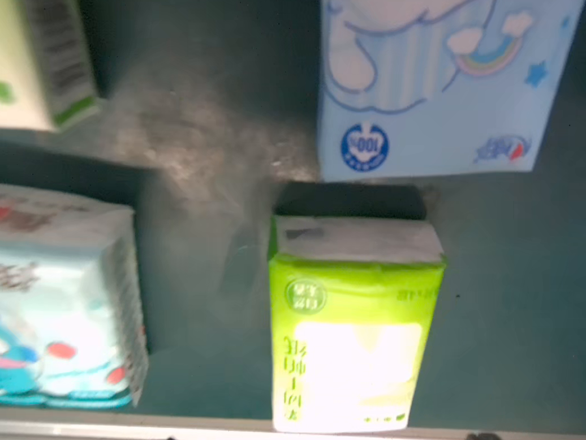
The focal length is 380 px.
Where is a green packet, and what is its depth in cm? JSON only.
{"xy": [354, 272], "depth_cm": 10.7}
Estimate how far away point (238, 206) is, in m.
0.124
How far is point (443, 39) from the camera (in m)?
0.080
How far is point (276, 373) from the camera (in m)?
0.128
